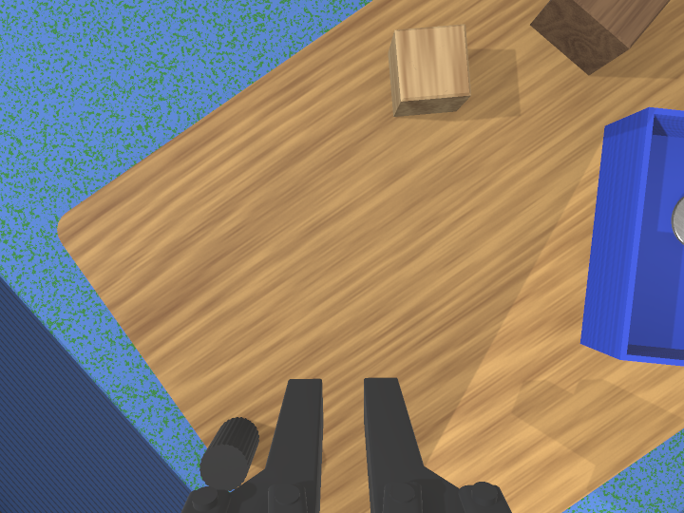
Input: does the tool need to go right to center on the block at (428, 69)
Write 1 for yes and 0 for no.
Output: 1
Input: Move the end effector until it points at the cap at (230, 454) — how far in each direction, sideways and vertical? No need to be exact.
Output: Left by 0.04 metres; down by 0.05 metres.
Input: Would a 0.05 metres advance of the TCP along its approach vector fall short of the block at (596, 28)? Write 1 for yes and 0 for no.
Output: 1
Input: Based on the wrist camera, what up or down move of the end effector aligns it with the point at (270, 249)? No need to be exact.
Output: Up by 0.01 metres.
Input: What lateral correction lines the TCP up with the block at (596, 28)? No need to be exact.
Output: Right by 0.09 metres.
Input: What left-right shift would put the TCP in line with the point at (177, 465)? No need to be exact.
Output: Left by 0.07 metres.
